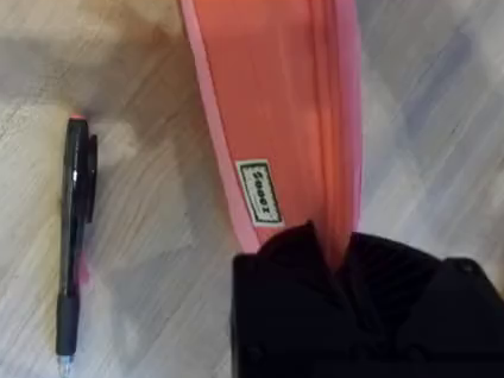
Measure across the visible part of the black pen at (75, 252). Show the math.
True size ~ 13.6 cm
Edges: (70, 364), (82, 117)
Size in pixels = sqrt((82 - 70)**2 + (364 - 117)**2) = 247 px
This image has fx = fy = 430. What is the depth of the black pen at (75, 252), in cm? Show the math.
Depth = focal length * true size / size in pixels = 430 * 13.6 / 247 = 23.7 cm
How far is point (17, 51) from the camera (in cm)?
21.6
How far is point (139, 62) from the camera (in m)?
0.23
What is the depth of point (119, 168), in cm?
23.9
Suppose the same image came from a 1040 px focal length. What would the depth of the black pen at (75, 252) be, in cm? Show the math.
Depth = focal length * true size / size in pixels = 1040 * 13.6 / 247 = 57.3 cm
